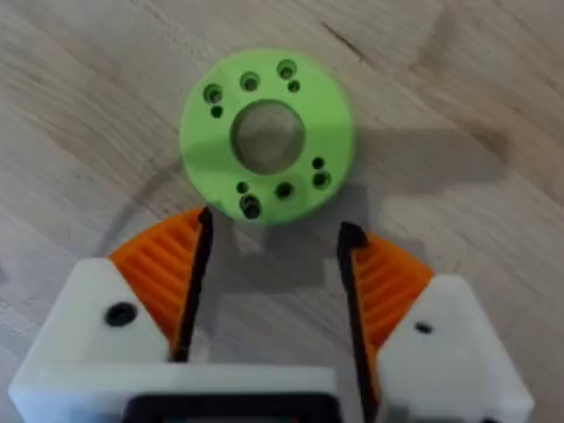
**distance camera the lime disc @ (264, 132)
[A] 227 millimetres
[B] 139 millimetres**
A

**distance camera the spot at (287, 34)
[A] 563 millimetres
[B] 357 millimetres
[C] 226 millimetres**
C

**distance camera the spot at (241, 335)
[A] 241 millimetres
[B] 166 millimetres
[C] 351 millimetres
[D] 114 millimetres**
A

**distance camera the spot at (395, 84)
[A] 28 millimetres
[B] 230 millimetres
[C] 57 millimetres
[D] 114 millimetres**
B

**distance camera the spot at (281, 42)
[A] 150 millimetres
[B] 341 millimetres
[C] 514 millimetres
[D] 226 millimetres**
D

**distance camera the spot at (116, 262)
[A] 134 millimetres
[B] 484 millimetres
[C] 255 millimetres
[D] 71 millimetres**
A

